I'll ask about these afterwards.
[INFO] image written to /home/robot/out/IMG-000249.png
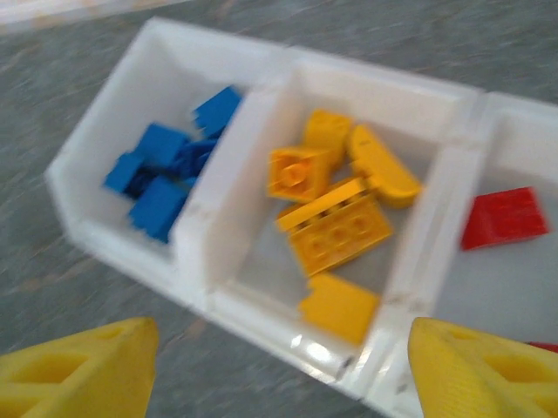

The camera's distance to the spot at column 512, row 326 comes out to 21.1 centimeters.
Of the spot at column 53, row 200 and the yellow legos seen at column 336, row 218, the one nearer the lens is the yellow legos seen at column 336, row 218.
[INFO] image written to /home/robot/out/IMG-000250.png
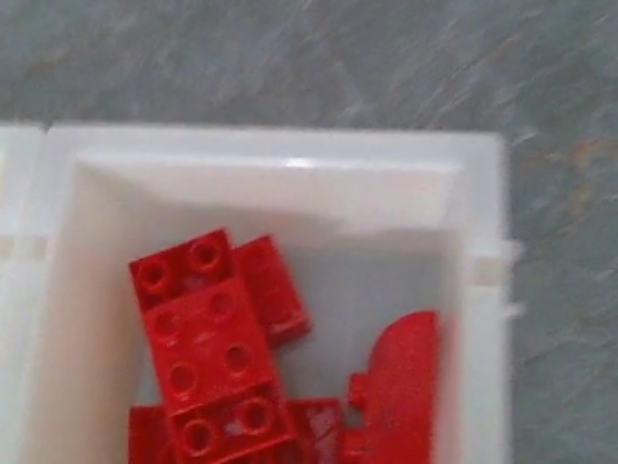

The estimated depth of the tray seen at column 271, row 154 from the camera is 18.1 centimeters.
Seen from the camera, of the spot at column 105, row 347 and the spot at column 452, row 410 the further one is the spot at column 105, row 347.
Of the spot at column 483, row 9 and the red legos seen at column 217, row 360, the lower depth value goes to the red legos seen at column 217, row 360.
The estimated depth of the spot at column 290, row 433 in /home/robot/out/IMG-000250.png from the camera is 19.5 centimeters.
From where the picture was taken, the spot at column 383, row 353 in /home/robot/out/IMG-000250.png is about 21.0 centimeters away.
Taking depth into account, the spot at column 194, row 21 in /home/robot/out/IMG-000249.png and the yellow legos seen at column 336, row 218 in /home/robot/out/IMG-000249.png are 27.8 centimeters apart.
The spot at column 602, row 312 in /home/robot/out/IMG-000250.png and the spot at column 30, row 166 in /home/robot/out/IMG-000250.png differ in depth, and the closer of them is the spot at column 30, row 166 in /home/robot/out/IMG-000250.png.
